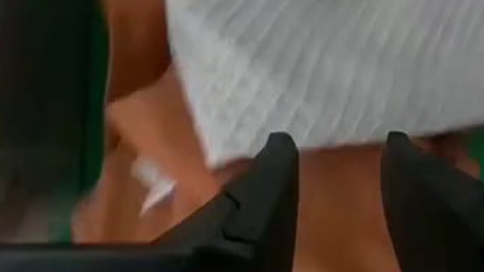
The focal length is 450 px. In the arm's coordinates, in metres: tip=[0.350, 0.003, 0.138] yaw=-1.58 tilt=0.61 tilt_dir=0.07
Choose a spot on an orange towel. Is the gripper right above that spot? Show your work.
Orange towel: pixel (147, 118)
Where the gripper would land: (332, 171)
Error right in the picture ≈ -0.070 m
Error up in the picture ≈ 0.019 m
Picture right, in the arm's axes = (cos(yaw), sin(yaw)) = (cos(-1.58), sin(-1.58)) = (-0.009, -1.000)
Picture up, in the arm's axes = (-sin(yaw), cos(yaw)) = (1.000, -0.009)
Move = error right × picture right + error up × picture up = -0.070 × (-0.009, -1.000) + 0.019 × (1.000, -0.009) = (0.020, 0.070) m
Target = tip + move = (0.350, 0.003) + (0.020, 0.070) = (0.370, 0.073) m
Length of the move = √(0.020² + 0.070²) = 0.073 m
Lined up (within 0.02 m)? 0.073 ≥ 0.02, so no
